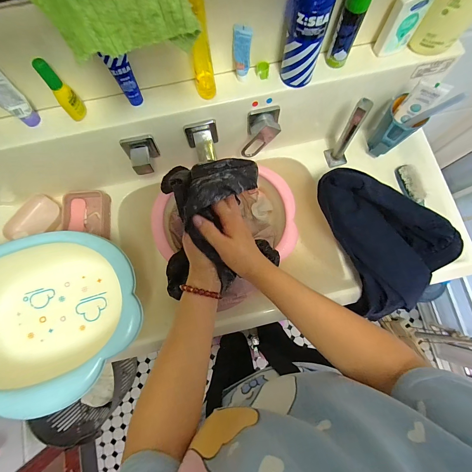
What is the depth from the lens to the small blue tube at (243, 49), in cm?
41.9
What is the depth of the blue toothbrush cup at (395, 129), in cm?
54.8
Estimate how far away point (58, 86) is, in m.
0.386
